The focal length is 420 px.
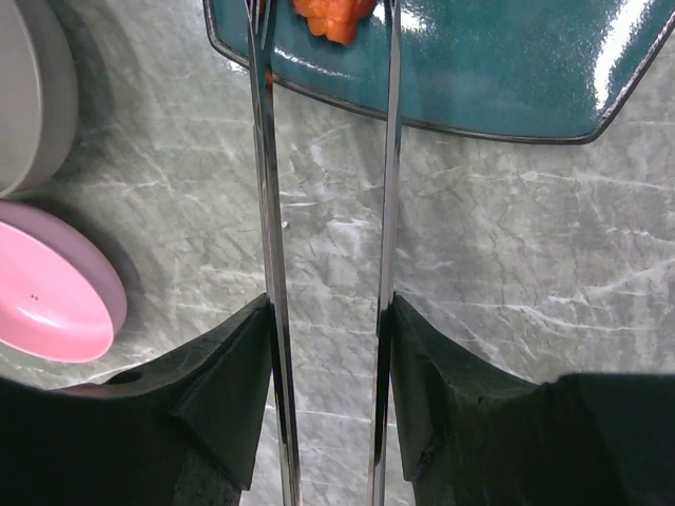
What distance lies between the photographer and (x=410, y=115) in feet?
0.586

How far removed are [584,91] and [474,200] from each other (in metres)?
0.068

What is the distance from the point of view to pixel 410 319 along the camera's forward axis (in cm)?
11.4

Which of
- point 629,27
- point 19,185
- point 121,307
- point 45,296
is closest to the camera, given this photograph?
point 629,27

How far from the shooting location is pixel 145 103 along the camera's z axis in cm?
20.6

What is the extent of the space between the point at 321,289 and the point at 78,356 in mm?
159

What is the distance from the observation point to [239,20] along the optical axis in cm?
16.5

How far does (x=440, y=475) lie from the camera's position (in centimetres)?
6.8

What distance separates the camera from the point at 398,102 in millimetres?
176

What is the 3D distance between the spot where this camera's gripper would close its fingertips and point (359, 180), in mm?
85

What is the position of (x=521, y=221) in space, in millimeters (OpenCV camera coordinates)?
(91, -15, 214)

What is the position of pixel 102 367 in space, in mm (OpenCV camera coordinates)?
(-171, 82, 289)

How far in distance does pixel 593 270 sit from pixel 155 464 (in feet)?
0.750

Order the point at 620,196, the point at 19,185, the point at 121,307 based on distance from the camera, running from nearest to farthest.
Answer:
1. the point at 19,185
2. the point at 620,196
3. the point at 121,307

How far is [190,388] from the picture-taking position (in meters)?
0.071

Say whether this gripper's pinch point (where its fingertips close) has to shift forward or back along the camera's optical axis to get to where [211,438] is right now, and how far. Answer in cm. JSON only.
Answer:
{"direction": "back", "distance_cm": 6.9}

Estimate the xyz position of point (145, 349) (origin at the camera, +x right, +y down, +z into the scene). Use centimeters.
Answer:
(-13.5, 6.6, 27.8)

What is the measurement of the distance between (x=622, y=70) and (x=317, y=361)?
0.218 meters

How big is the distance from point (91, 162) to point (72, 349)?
0.123 m

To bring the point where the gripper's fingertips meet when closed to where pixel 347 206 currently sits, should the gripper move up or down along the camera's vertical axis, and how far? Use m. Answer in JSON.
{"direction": "up", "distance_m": 0.042}

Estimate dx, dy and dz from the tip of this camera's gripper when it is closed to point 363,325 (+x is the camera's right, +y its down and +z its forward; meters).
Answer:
(0.016, 0.027, 0.102)

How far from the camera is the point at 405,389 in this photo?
99 millimetres

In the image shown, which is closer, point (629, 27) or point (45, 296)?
point (629, 27)

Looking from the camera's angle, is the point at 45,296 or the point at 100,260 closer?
the point at 100,260

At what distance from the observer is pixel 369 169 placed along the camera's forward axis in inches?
8.25

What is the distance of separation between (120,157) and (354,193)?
0.415ft

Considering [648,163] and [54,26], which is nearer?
[54,26]
